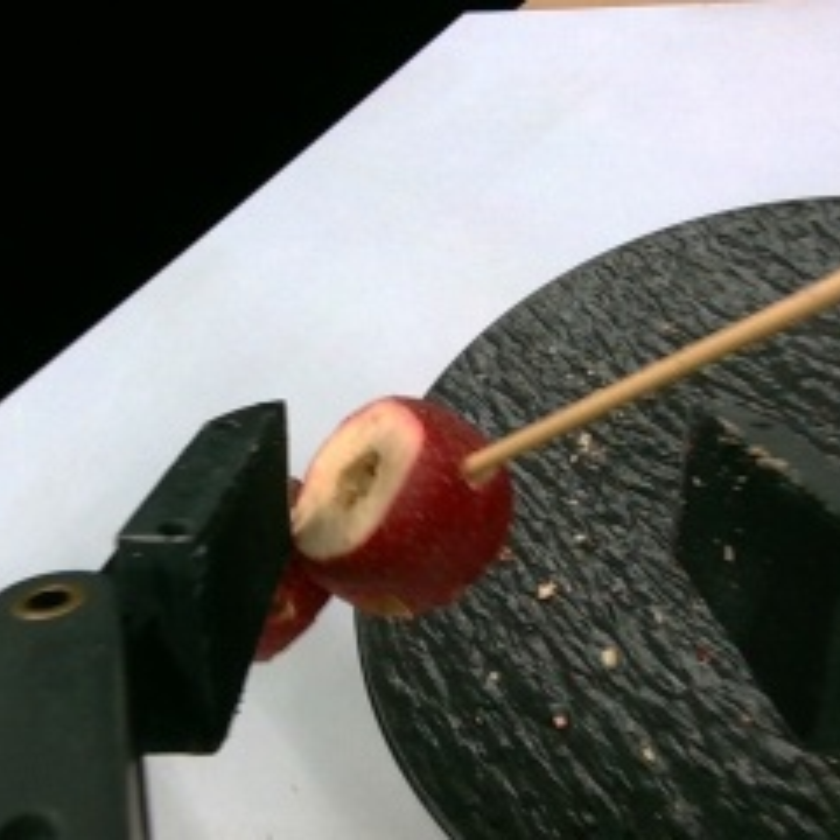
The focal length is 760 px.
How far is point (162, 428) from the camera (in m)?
0.370
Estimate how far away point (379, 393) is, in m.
0.308
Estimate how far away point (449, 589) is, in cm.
9.6
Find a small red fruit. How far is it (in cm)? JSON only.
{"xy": [400, 526], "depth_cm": 9.1}
